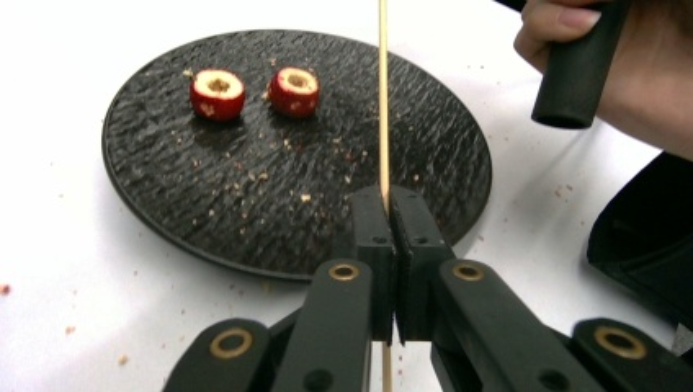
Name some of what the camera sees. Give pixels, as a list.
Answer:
- skewer [384,98]

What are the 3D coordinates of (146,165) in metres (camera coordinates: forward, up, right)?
(0.163, 0.014, -0.093)

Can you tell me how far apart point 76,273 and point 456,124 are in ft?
0.702

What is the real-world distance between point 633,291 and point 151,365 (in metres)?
0.230

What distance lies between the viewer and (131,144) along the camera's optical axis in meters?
0.168

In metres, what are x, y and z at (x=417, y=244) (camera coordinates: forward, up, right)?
(0.077, -0.010, 0.015)

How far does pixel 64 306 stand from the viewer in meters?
0.135

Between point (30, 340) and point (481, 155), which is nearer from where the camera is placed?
point (30, 340)

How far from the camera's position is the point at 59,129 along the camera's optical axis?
0.634 feet

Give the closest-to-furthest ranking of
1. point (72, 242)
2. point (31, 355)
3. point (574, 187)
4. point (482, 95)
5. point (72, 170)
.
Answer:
1. point (31, 355)
2. point (72, 242)
3. point (72, 170)
4. point (574, 187)
5. point (482, 95)

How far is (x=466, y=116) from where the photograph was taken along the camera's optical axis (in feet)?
0.756

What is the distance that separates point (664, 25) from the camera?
0.457ft

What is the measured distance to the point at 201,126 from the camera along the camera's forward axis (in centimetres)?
19.7

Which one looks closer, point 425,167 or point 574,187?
point 425,167

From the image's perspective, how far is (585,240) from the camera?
20.5 cm

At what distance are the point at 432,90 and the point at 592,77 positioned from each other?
11.7cm

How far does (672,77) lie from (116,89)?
0.945 ft

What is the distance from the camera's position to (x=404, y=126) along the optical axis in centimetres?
23.0
